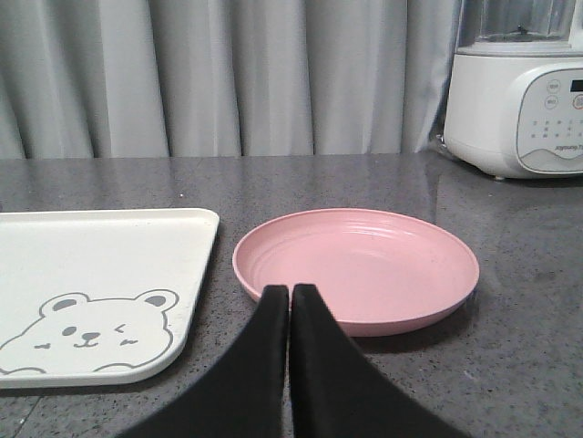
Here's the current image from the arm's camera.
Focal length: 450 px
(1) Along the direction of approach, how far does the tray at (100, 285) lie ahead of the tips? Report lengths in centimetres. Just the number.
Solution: 23.3
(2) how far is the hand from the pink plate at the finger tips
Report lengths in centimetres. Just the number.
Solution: 28.3
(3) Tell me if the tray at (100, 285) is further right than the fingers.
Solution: no
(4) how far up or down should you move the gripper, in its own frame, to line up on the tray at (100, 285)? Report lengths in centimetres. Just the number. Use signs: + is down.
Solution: 12.8
